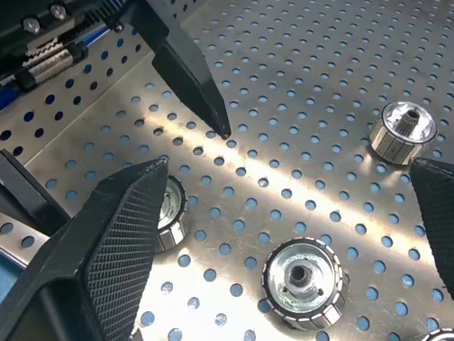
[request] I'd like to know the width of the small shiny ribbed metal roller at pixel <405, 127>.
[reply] Maybe 1.9 in.
